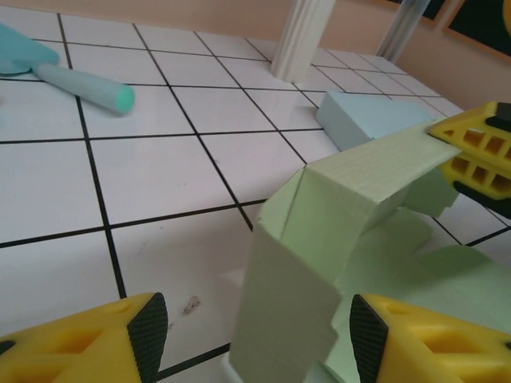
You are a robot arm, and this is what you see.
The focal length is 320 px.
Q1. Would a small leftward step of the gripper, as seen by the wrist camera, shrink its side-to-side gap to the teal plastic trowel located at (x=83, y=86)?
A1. Yes.

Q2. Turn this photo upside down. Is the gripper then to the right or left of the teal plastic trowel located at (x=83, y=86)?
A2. Left.

